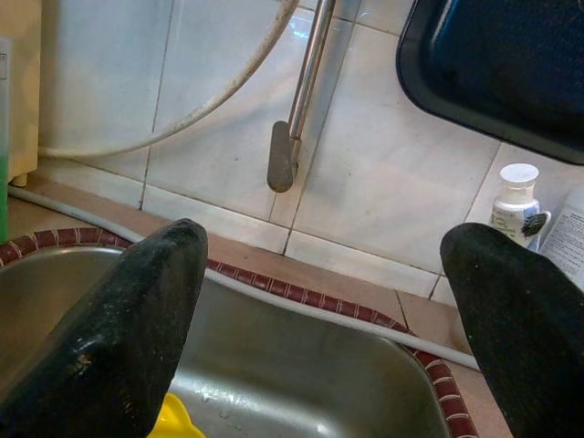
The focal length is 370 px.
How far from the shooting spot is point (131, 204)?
1.593 feet

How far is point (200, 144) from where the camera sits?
45.4 cm

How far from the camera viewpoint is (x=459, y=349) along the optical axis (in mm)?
384

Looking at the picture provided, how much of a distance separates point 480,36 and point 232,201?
0.324 meters

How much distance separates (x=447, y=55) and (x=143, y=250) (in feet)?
1.224

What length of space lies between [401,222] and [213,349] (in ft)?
0.907

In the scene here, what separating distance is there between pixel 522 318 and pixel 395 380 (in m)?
0.339

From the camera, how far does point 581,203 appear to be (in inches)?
15.48

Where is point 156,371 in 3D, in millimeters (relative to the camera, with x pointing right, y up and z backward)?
(-26, -30, -69)

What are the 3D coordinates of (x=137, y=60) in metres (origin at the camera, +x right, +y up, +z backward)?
(-0.187, 0.181, -0.433)

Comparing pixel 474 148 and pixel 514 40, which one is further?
pixel 474 148

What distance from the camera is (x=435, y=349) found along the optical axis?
36.6 centimetres

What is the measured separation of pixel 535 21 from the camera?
33.3 cm

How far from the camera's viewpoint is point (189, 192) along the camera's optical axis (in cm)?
47.4

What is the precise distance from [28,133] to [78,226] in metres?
0.120

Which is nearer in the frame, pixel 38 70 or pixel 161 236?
pixel 161 236

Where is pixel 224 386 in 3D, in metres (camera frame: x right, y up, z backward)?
(-0.083, -0.207, -0.431)

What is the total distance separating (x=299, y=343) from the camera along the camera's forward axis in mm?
409

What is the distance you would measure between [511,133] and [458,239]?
1.211 ft

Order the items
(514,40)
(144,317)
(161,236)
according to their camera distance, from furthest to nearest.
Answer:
(514,40)
(161,236)
(144,317)

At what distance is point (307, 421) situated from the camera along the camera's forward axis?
0.425 metres

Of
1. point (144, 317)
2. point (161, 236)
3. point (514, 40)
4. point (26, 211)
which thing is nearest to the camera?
point (144, 317)

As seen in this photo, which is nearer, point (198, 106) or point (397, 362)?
point (397, 362)
